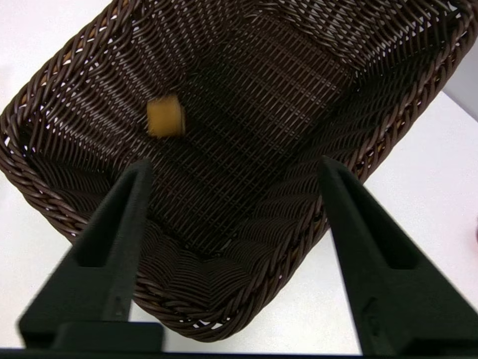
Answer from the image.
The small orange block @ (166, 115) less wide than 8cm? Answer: Yes.
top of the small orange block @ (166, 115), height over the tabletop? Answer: ~3.4cm.
